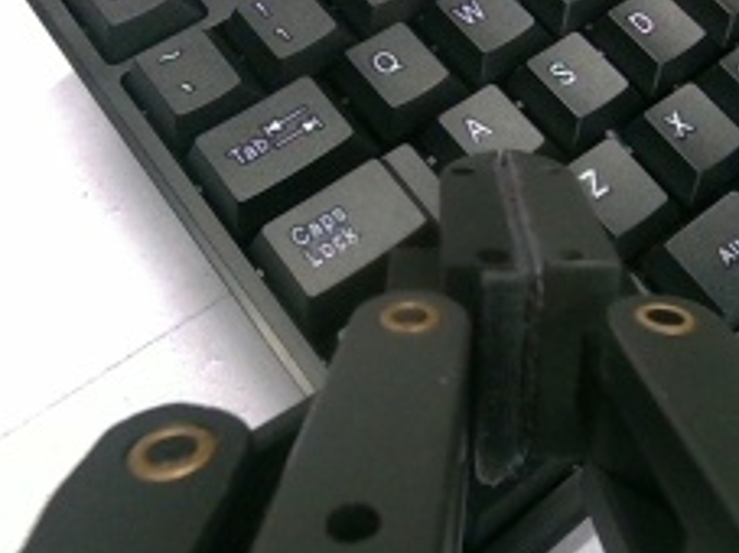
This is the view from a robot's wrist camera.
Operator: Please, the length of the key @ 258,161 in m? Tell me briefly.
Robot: At its longest, the key @ 258,161 measures roughly 0.025 m.
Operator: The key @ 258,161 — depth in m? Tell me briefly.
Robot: The key @ 258,161 is at a depth of 0.109 m.
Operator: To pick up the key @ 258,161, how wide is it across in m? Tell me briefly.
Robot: A grasp on the key @ 258,161 requires a jaw opening of about 0.017 m.
